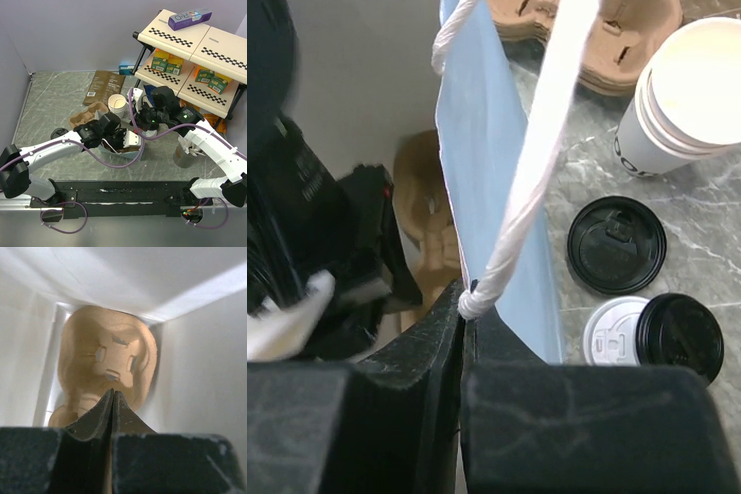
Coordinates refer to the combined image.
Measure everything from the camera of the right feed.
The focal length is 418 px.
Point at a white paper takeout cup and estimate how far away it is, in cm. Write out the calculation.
Location: (701, 92)
Endpoints: (667, 38), (721, 153)
Apparent size = √((721 - 667)² + (153 - 38)²) = 127 px
Real size ≈ 8.5 cm
Depth = focal length × real size / apparent size = 418 × 8.5 / 127 = 28.0 cm
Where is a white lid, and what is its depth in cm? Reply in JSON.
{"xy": [612, 332], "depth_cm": 37.5}
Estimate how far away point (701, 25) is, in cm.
27.8
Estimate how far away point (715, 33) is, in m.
0.278
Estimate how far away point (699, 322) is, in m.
0.371
